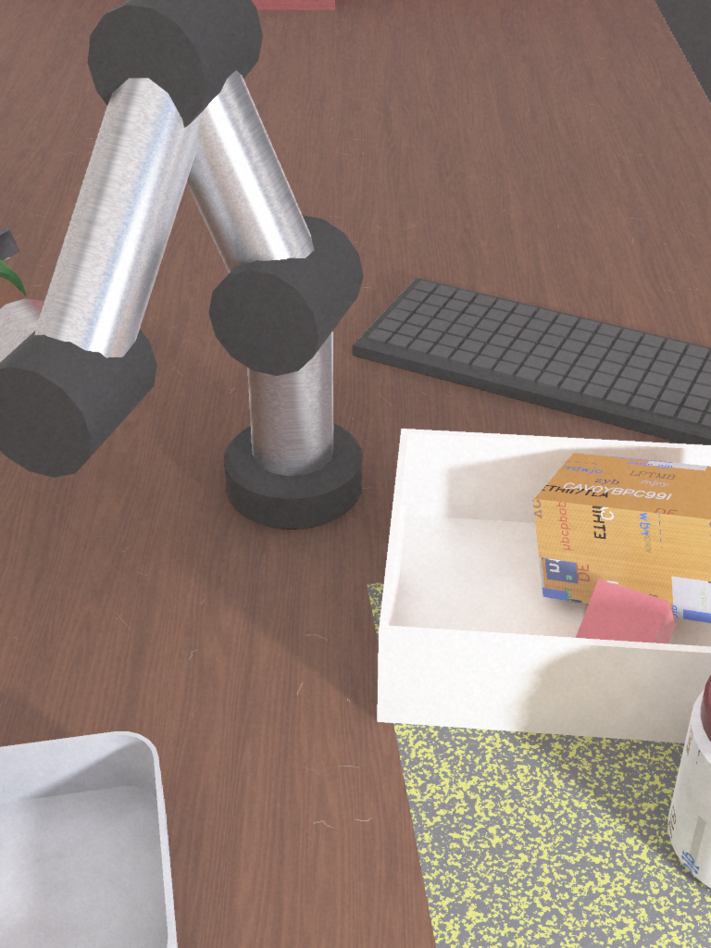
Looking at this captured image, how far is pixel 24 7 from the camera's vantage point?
185.2 centimetres

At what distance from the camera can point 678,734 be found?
2.536 feet

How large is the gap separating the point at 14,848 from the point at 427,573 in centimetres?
32.4

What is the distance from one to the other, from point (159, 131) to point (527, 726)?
41.1cm

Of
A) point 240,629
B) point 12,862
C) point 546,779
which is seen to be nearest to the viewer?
point 12,862

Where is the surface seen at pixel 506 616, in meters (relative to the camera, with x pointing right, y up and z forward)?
(0.099, -0.093, 0.859)

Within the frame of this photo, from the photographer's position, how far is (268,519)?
0.927 meters

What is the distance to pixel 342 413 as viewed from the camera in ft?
3.446

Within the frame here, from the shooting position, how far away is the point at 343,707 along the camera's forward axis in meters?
0.799

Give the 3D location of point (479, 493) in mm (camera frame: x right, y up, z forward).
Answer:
(87, -14, 925)

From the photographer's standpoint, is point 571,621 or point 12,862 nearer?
point 12,862

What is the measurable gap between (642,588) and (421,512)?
18.2 cm

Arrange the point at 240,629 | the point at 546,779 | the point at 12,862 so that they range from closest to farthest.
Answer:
the point at 12,862
the point at 546,779
the point at 240,629

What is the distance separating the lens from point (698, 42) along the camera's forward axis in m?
3.049

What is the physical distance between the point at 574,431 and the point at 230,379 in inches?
11.23

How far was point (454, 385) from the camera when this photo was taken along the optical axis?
3.553 ft

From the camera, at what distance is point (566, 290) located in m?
1.211

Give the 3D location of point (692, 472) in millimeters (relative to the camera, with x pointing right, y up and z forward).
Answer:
(213, 1, 832)

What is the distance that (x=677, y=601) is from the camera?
32.01 inches

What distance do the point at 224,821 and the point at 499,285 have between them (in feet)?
2.111

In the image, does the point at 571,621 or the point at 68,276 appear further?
the point at 571,621

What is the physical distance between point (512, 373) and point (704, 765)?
18.54 inches
